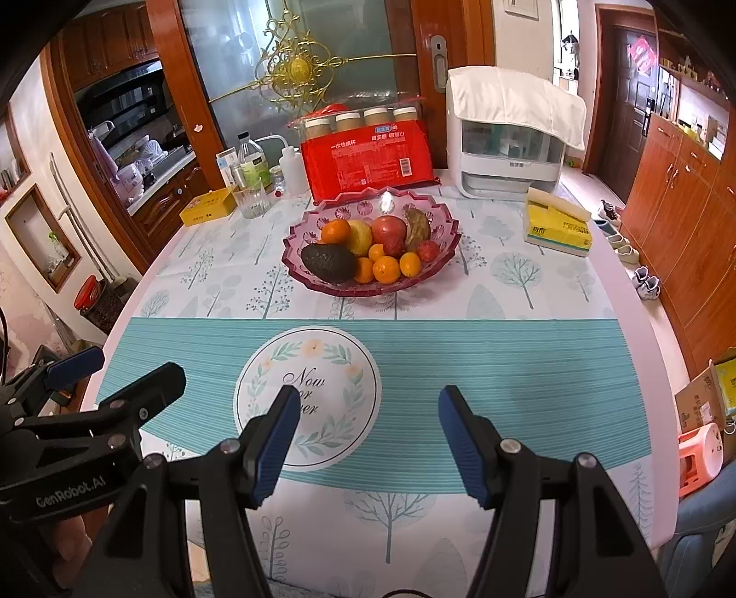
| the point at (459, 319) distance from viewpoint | 37.8 cm |
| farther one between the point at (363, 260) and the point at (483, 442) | the point at (363, 260) |
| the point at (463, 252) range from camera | 45.7 cm |
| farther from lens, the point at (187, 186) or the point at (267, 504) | the point at (187, 186) |
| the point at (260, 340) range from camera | 40.2 cm |
